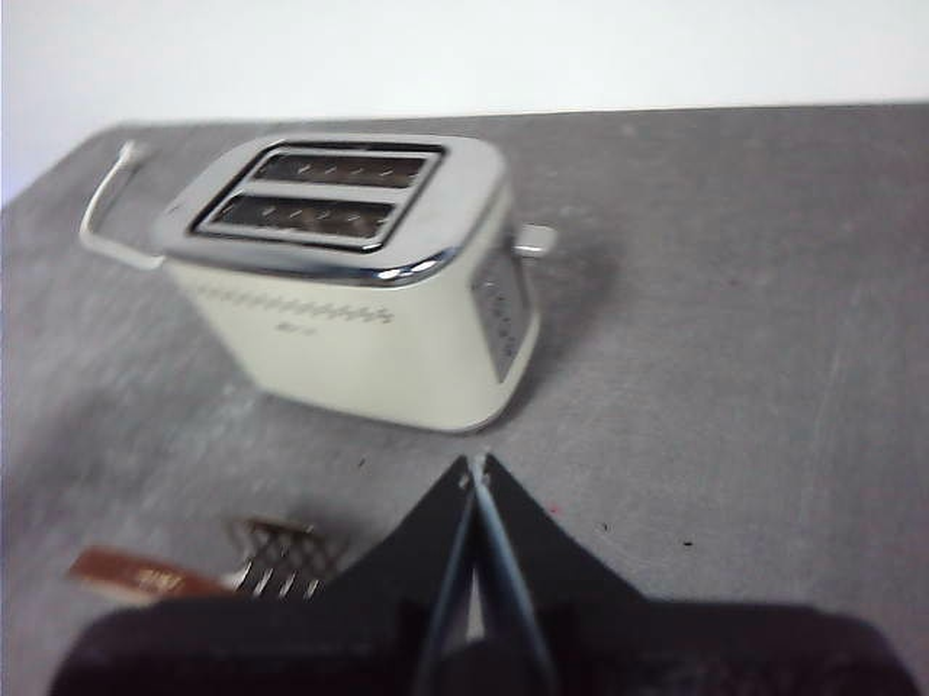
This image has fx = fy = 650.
Operator: How far to go forward till I'm level with the toaster seen at (350, 261) (cm)? Answer in JSON.
Robot: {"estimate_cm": 27.4}
Operator: Find the left/right offset of the toaster seen at (350, 261) relative to the tips of the gripper. In cm, please. Answer in JSON. Use signs: + is right.
Robot: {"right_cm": -7.4}
